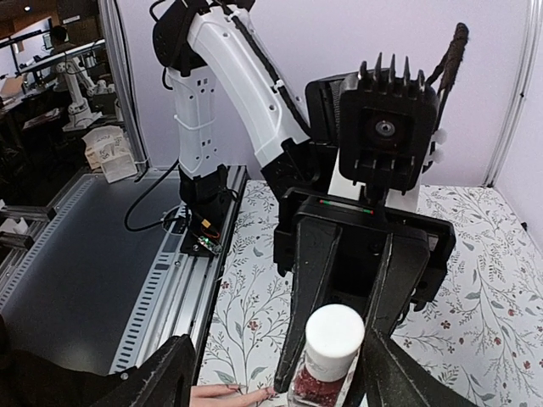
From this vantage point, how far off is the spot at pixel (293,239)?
That's 16.3 cm.

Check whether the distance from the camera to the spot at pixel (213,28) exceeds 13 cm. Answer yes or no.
yes

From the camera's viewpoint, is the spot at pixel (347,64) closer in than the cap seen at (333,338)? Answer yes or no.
no

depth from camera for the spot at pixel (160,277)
48.6 cm from the camera.

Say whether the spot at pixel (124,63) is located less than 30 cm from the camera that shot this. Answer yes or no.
no

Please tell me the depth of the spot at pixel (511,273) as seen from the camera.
Approximately 43.7 cm.

